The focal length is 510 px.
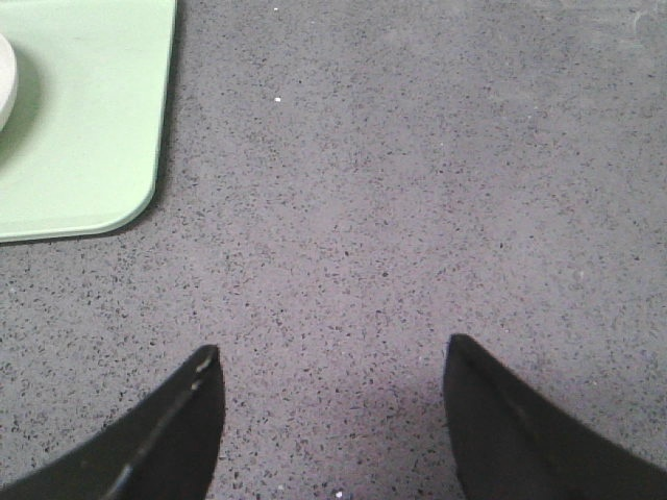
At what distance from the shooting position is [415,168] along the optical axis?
345 millimetres

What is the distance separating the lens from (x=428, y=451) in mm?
251

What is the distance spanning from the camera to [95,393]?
0.273 metres

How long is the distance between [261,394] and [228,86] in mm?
237

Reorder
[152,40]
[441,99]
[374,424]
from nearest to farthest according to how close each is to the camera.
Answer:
1. [374,424]
2. [441,99]
3. [152,40]

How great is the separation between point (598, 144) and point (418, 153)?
121 millimetres

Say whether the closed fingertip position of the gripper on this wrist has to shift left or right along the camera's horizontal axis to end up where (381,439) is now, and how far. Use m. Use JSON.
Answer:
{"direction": "right", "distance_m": 0.022}

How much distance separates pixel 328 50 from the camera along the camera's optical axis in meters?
0.411

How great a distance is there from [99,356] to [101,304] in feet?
0.105

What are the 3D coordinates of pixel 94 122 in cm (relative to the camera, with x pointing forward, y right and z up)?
(37.5, -17.1, 8.4)

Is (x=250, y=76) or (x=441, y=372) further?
(x=250, y=76)

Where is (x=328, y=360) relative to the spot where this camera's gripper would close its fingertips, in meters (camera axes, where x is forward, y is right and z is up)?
(0.160, -0.004, -0.034)

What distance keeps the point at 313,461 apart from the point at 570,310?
161 mm

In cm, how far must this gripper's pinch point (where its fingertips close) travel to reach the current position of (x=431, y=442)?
16.0

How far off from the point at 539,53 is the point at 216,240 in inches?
11.19

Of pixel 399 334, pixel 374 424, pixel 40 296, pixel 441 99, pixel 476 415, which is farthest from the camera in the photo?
pixel 441 99

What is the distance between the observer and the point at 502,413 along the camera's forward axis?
0.082m

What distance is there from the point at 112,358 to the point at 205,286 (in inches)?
2.46

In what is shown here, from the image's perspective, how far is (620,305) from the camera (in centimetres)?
28.7

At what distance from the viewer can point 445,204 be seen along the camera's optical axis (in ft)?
1.075

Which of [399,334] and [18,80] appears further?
[18,80]

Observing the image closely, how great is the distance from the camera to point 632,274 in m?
0.297

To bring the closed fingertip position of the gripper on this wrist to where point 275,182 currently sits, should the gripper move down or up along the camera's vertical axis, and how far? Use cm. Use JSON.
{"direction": "up", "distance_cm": 6.9}

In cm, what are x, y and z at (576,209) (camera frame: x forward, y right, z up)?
(32.2, 15.3, 1.7)

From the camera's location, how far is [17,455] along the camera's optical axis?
257mm

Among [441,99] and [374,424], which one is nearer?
[374,424]

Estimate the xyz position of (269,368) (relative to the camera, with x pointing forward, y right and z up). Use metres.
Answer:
(0.276, -0.033, -0.070)
